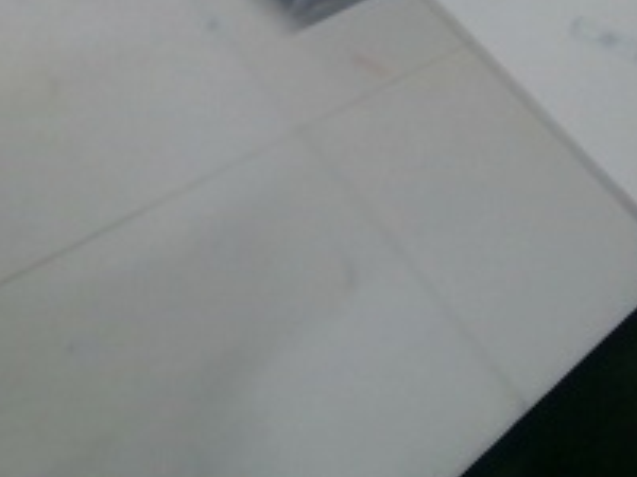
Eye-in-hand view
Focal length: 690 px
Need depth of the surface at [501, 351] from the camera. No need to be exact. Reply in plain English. From the lens, the surface at [501, 351] is about 0.21 m away.
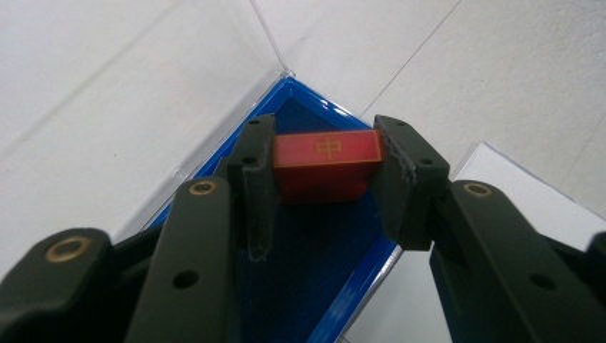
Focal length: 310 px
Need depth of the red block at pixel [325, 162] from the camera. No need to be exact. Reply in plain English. From the lens, the red block at pixel [325, 162] is about 0.10 m away.
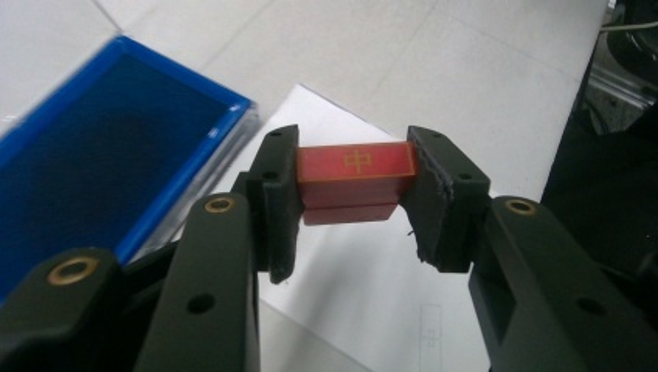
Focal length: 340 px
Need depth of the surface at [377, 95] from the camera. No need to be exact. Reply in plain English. From the lens, the surface at [377, 95] is about 0.20 m away.
